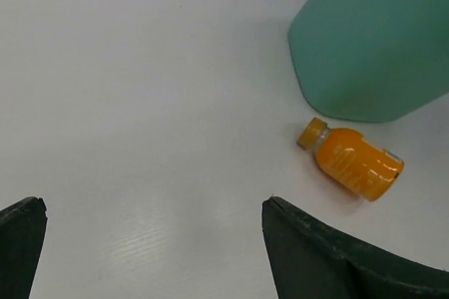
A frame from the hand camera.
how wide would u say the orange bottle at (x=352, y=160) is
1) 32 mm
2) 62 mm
2

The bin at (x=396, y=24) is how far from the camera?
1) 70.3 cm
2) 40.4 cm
2

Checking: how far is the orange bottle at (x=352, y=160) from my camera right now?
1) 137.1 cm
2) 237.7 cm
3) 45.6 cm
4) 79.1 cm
3

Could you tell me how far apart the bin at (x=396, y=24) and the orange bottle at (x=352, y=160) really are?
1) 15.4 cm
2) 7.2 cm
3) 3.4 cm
1

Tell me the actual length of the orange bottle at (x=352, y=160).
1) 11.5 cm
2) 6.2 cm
1

